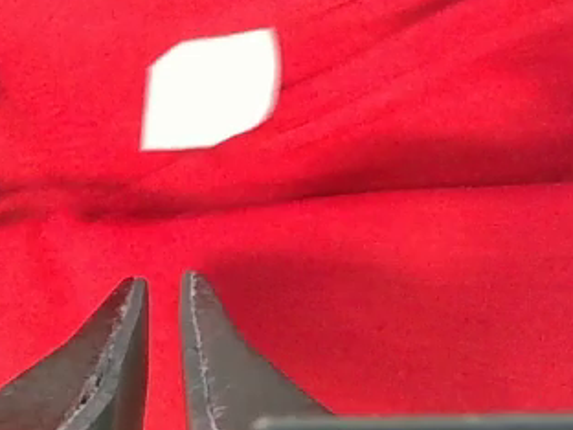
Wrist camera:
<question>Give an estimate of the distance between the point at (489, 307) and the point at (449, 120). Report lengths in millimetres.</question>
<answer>46 millimetres.</answer>
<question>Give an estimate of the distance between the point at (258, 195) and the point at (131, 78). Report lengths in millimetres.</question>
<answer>45 millimetres.</answer>
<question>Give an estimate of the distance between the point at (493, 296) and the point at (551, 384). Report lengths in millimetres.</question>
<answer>25 millimetres.</answer>
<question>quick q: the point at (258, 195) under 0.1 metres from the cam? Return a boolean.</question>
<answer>False</answer>
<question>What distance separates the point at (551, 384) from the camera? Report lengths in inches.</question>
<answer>7.1 inches.</answer>
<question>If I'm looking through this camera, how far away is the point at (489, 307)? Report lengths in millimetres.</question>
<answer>181 millimetres.</answer>
